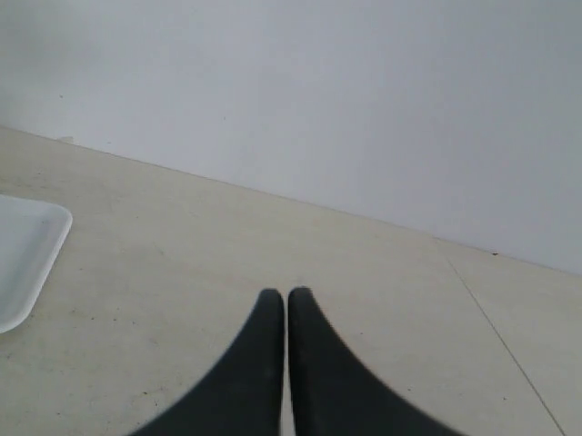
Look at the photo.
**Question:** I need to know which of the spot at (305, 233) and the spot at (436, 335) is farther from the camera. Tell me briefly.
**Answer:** The spot at (305, 233) is deeper.

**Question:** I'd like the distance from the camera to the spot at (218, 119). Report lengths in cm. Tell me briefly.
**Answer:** Depth: 64.5cm.

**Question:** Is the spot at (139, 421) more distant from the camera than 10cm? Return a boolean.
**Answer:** true

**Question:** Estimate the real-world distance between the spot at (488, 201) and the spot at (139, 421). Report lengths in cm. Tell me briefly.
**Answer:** I'd say 60.6cm.

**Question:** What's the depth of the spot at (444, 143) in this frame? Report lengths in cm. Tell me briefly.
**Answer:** Estimated at 66.7cm.

